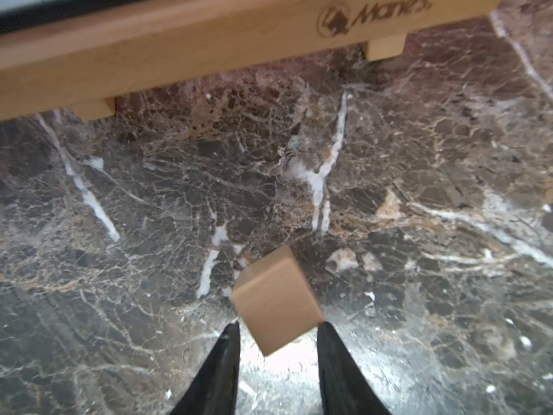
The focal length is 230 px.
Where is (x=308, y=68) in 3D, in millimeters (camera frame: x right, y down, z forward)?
(17, -70, 123)

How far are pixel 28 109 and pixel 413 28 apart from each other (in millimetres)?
138

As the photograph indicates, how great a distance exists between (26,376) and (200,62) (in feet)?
0.610

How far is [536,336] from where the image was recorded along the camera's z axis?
0.122 metres

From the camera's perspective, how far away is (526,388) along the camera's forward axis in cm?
12.2

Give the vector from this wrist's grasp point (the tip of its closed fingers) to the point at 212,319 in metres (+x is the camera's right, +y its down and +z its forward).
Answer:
(-0.034, 0.009, 0.031)

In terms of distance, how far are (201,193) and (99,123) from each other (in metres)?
0.069

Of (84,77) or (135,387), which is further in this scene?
(135,387)

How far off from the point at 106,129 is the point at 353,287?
0.158m

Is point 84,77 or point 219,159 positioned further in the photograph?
point 219,159

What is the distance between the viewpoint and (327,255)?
0.125 meters

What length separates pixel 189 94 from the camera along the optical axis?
126 millimetres

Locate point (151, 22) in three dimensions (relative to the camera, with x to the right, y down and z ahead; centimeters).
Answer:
(-3.7, -5.1, 6.7)

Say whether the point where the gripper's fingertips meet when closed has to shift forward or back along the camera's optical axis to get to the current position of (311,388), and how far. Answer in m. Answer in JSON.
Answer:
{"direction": "forward", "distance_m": 0.030}

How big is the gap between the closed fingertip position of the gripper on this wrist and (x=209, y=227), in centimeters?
6.0

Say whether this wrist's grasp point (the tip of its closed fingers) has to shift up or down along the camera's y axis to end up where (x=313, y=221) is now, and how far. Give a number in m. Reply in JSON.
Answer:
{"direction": "up", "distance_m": 0.041}

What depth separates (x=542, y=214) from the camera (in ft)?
0.395

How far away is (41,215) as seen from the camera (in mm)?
130

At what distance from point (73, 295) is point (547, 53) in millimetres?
280

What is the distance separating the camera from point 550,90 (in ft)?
0.390

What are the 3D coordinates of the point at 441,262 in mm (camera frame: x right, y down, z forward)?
(86, 27, 123)

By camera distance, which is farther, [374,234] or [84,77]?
[374,234]

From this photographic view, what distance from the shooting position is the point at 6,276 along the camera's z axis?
0.432 ft

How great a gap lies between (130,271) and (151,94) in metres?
0.092

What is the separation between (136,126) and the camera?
0.127 meters
